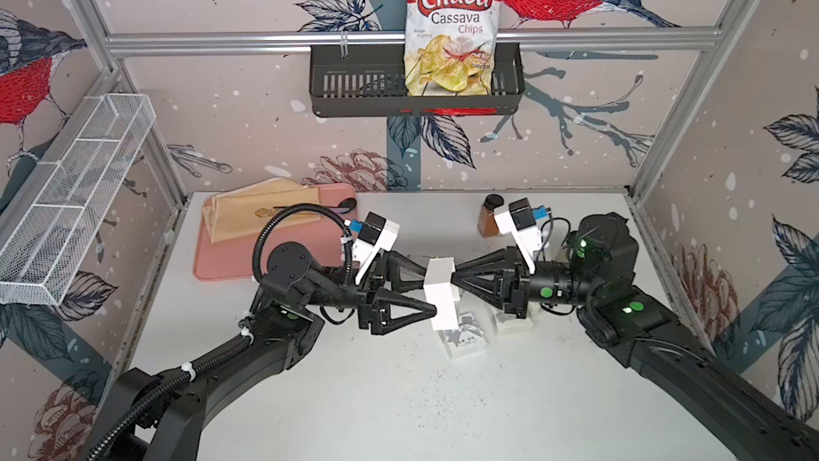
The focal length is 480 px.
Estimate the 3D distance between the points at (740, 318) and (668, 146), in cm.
42.8
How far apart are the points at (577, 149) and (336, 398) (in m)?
0.82
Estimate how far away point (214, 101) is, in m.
1.07
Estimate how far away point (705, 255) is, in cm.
101.5
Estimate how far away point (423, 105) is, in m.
0.90
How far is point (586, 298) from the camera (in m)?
0.59
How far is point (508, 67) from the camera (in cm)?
94.4
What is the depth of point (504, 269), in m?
0.63
